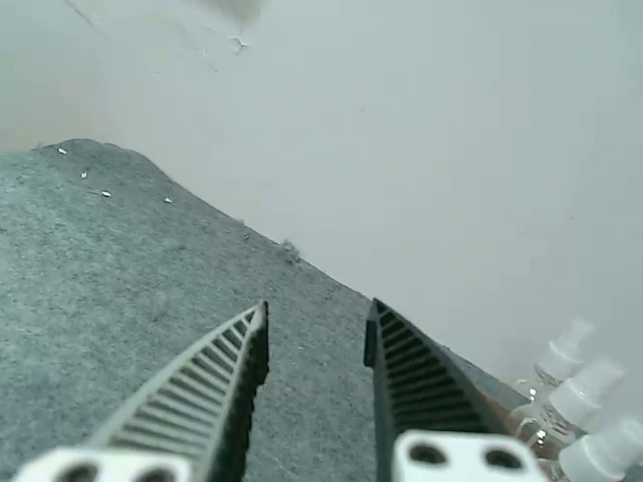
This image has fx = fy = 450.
Measured from the camera, the surface at (342, 233) is 515 mm away.
Of the surface at (427, 262) and the surface at (327, 434), the one sitting further away is the surface at (427, 262).
The estimated depth of the surface at (349, 151) from the camera is 484 mm.
Measured from the camera, the surface at (121, 274) is 391 mm away.
The z-distance from the camera to the surface at (434, 258) is 483 mm.
In the real scene, the surface at (434, 258) and the surface at (342, 233) are separated by 106 mm, point to point.
Taking depth into account, the surface at (349, 151) and the surface at (427, 262) are 146 mm apart.
The 3D distance between the surface at (183, 126) and the surface at (327, 434) comes to 399 mm.
